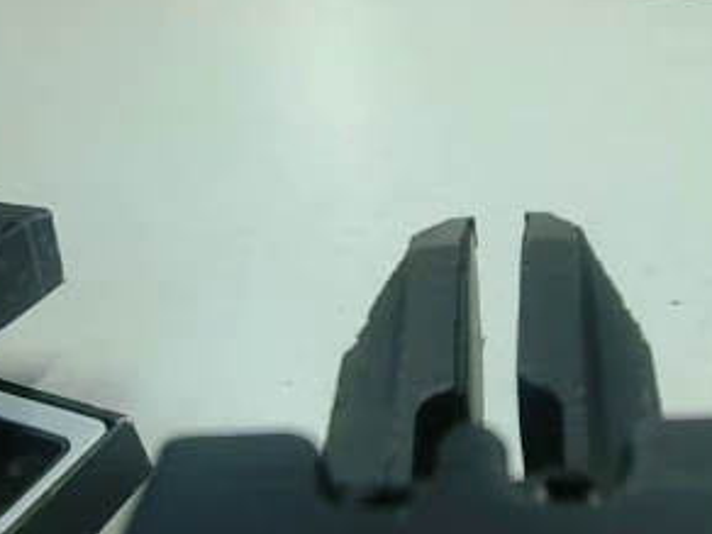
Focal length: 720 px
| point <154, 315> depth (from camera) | 11.1 inches. |
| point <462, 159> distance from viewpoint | 14.0 inches. |
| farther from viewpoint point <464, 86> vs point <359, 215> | Point <464, 86>. |
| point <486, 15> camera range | 21.3 inches. |
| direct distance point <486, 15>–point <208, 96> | 8.7 inches. |
